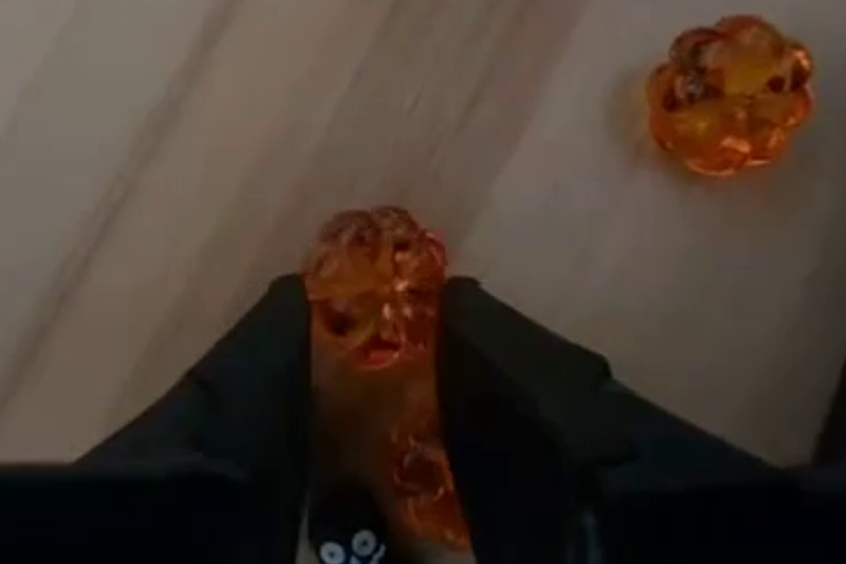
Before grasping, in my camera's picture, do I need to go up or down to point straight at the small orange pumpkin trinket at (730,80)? Up
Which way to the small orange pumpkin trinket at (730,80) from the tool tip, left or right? Right
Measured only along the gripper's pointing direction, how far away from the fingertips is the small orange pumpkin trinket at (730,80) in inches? ~0.5 inches
